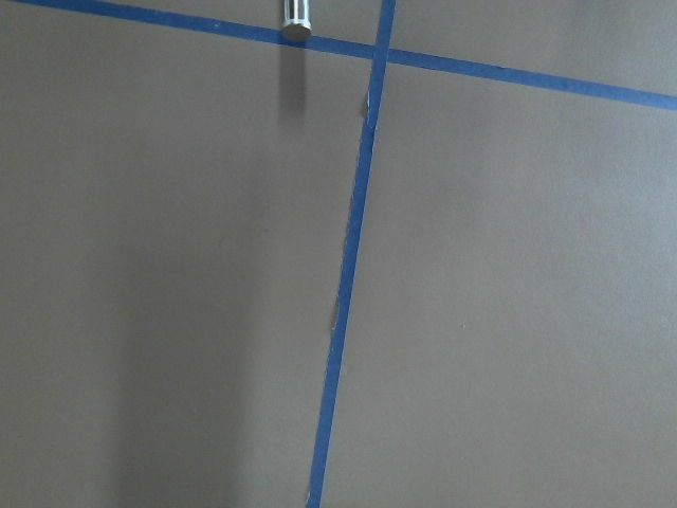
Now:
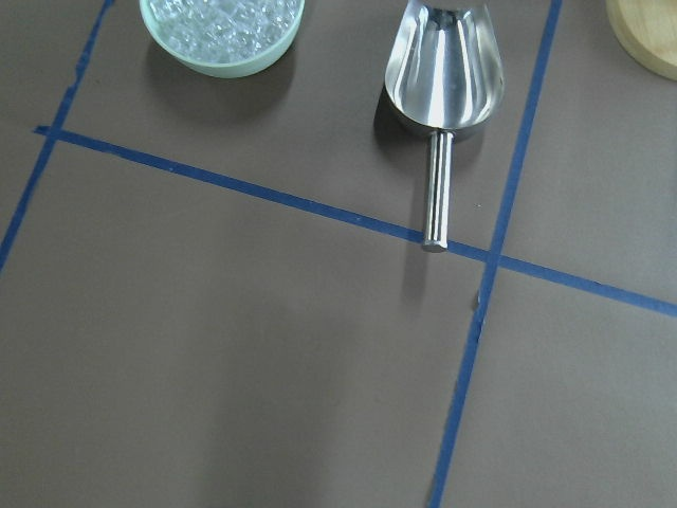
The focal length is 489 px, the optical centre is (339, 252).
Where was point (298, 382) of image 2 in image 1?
[176, 223]
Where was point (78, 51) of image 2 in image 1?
out of view
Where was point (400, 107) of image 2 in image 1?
out of view
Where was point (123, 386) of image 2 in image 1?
out of view
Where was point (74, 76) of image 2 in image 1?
out of view
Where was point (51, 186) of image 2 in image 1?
out of view
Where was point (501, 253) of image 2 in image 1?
[390, 46]
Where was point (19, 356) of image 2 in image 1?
out of view
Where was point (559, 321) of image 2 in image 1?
[459, 116]
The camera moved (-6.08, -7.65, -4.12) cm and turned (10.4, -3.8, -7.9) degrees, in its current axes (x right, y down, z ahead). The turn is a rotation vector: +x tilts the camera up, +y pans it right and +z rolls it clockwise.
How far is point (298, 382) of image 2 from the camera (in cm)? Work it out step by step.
Same point in image 1: (176, 223)
Lens distortion: small
With the camera's turn undone = (176, 223) rotated by (-10.4, 3.8, 7.9) degrees = (210, 292)
Parallax in y = 292 - 382 = -90 px
Pixels from centre = 292 - 252 = 40 px
Depth = (focal length × move down - pixels from centre × move ahead) / parallax = (489 × (-7.65) - 40 × (-4.12)) / (-90) = (-3740.85 - (-164.8)) / (-90) = -3576.05 / (-90) = 39.7 cm
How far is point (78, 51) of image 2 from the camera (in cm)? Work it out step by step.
Same point in image 1: out of view, so can't triangulate
Depth ≈ 44.9 cm
